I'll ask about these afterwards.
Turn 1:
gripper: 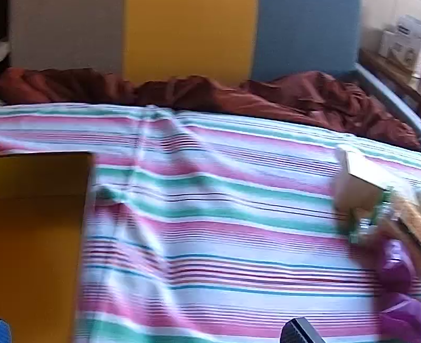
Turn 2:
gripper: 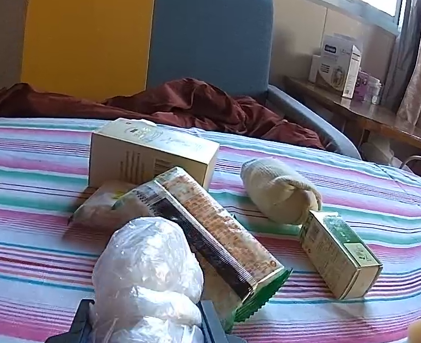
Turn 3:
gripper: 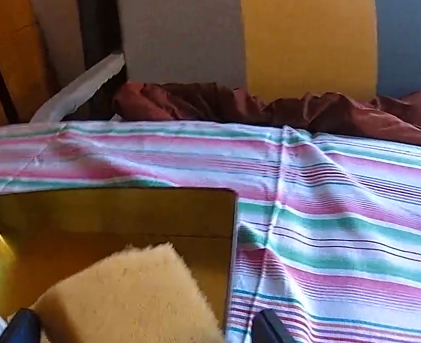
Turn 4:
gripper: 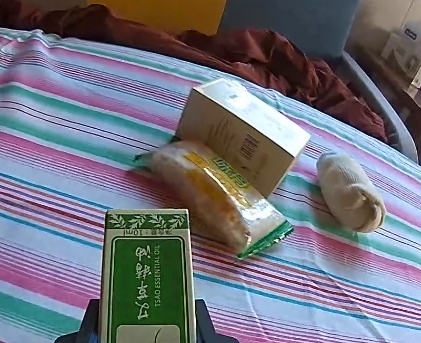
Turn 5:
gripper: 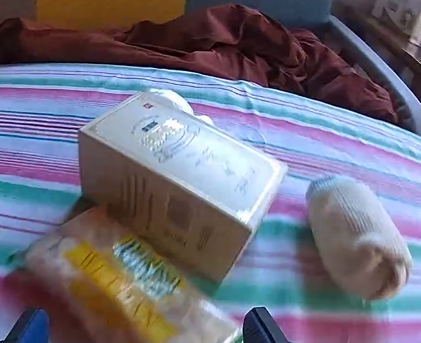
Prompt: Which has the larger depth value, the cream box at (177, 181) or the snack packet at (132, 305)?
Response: The cream box.

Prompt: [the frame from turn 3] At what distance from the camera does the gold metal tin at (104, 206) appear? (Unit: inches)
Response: Around 10.6in.

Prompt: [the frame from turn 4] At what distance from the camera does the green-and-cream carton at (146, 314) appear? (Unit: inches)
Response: Around 3.7in.

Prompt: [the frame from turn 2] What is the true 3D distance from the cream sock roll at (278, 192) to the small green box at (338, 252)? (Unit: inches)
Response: Around 2.9in.

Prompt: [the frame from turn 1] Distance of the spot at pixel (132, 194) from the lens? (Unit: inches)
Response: Around 12.1in.

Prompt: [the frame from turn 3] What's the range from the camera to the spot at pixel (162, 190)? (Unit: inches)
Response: Around 9.8in.

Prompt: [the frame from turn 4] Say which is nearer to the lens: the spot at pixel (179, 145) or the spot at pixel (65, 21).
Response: The spot at pixel (179, 145).

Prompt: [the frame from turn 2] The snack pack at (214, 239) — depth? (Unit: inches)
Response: Around 7.2in.

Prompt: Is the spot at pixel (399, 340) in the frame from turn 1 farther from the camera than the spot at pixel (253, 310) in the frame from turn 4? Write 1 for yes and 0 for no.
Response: 1

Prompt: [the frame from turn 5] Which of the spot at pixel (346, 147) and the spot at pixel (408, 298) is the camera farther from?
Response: The spot at pixel (346, 147).

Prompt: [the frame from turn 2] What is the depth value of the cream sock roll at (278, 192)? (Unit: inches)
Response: Around 10.3in.

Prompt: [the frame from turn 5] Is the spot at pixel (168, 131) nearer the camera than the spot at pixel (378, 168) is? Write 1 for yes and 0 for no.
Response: 1

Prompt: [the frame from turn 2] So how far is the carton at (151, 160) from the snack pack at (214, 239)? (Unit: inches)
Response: Around 3.6in.

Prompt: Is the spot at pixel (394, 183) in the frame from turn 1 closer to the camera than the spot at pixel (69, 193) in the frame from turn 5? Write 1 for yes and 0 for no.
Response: 0

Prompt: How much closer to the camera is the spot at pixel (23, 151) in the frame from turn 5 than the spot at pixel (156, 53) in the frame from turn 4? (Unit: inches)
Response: 9.0in.

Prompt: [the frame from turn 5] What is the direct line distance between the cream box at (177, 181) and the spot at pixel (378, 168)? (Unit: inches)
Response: Around 8.9in.

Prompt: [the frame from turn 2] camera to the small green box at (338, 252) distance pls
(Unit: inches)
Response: Around 8.3in.

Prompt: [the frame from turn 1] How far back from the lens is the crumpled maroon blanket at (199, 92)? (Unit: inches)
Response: Around 19.4in.

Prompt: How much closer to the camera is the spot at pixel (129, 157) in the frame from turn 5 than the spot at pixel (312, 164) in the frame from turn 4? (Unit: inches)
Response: 7.5in.

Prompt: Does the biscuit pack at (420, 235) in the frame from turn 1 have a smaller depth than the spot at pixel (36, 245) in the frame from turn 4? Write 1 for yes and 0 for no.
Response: 0

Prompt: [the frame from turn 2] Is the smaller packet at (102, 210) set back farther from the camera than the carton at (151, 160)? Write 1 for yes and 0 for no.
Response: 0

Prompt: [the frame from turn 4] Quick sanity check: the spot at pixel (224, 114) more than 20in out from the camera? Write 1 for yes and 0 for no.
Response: 0

